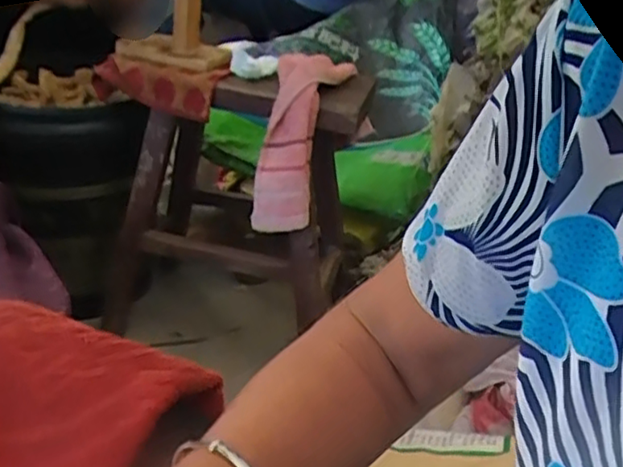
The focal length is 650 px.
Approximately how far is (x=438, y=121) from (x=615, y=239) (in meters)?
0.874

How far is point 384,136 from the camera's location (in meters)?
1.318

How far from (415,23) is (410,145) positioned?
41.5 centimetres

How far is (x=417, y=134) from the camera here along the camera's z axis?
4.071 feet

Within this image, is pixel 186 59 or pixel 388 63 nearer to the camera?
pixel 186 59

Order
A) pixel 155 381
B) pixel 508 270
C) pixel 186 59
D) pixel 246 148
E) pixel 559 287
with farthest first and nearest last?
1. pixel 246 148
2. pixel 186 59
3. pixel 155 381
4. pixel 508 270
5. pixel 559 287

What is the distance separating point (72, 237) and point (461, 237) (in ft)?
2.524

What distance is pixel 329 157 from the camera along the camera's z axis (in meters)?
0.965

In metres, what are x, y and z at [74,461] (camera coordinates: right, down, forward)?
(-0.126, 0.121, 0.343)

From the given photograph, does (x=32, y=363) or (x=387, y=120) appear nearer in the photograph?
(x=32, y=363)

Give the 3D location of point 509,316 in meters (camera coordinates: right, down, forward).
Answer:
(0.092, 0.038, 0.300)

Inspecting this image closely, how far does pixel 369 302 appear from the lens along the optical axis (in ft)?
1.184

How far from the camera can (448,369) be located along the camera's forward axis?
34.1 cm

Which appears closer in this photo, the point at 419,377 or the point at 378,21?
the point at 419,377

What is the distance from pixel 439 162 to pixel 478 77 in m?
0.174

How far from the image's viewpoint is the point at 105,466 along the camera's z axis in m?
0.346

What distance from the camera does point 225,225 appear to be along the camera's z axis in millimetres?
1269

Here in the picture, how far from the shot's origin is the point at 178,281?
3.921 feet

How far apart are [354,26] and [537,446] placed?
1.342 m

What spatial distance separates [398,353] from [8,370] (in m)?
0.212

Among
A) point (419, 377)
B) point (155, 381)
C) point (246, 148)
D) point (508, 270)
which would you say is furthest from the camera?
point (246, 148)

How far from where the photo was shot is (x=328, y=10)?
1.520 meters

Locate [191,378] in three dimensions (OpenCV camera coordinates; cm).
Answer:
(-7.6, 9.2, 40.9)
